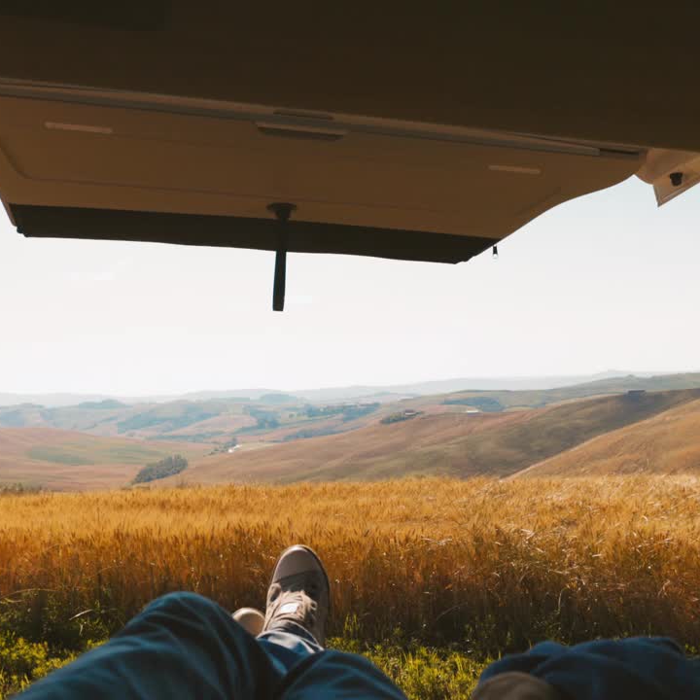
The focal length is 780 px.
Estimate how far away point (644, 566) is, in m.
2.210
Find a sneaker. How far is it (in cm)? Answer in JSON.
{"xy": [297, 593], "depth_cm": 155.0}
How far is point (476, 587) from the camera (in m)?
2.122
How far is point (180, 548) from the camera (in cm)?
227.5
